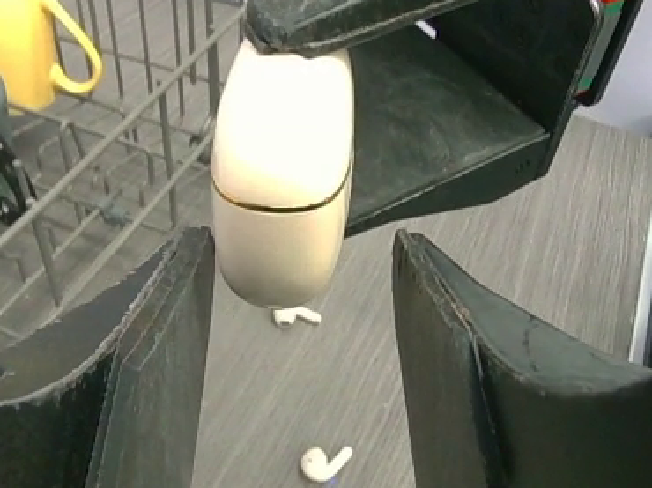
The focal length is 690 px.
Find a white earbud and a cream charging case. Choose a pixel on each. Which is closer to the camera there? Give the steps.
White earbud: pixel (319, 467), depth: about 38.1 cm
Cream charging case: pixel (284, 120), depth: about 10.8 cm
Depths: 10.8 < 38.1
Closer: cream charging case
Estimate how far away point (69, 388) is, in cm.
6.3
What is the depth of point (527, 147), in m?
0.177
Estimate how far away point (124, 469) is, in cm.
7.9
